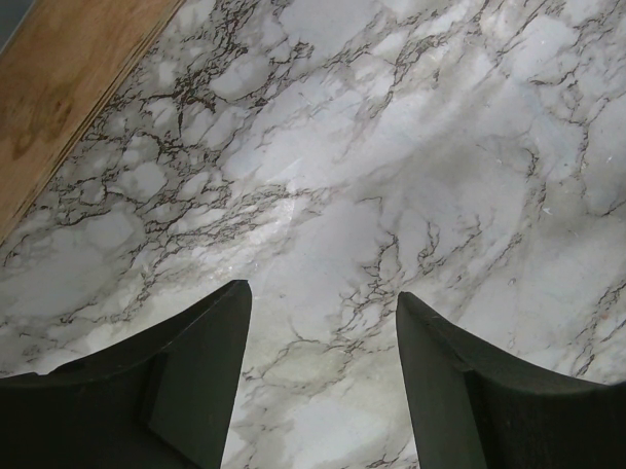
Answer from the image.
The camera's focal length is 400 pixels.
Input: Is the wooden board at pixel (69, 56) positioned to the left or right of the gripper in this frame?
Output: left
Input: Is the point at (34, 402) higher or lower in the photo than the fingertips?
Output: lower
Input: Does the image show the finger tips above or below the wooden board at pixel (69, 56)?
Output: below
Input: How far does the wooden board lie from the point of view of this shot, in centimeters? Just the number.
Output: 24.4
